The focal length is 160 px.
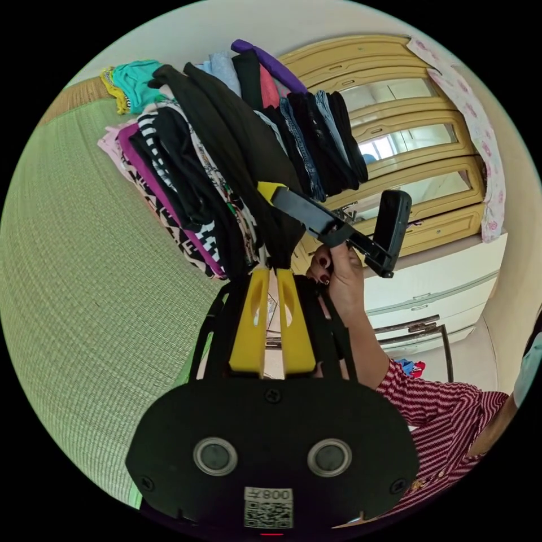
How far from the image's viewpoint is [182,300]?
1.390ft

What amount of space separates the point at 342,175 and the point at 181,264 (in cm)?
99.2

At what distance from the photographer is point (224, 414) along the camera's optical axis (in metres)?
0.041

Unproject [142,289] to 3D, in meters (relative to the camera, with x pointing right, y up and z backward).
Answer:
(-0.343, -0.035, -0.330)

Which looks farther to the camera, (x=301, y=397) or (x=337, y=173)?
(x=337, y=173)

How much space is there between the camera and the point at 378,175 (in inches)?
49.20

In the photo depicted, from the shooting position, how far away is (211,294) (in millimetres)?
514

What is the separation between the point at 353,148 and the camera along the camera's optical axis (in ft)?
2.236

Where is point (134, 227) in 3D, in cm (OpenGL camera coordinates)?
(-39.4, 13.9, -33.3)

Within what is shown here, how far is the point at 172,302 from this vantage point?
1.294 feet

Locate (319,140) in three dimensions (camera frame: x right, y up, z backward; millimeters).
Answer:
(266, 772, -679)

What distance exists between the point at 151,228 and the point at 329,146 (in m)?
0.973

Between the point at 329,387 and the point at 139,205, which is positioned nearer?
the point at 329,387

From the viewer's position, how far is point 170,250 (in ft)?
1.378

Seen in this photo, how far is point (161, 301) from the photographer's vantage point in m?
0.367

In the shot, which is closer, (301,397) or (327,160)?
(301,397)

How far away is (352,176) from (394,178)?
3.249ft

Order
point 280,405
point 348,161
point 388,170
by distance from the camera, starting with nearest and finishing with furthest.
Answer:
point 280,405
point 348,161
point 388,170

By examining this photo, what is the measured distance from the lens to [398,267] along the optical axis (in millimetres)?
1632

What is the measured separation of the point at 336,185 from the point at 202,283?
96.8cm

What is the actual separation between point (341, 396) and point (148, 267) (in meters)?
0.488

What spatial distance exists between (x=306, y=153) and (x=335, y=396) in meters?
1.055

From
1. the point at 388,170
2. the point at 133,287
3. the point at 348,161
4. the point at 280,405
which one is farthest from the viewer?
the point at 388,170
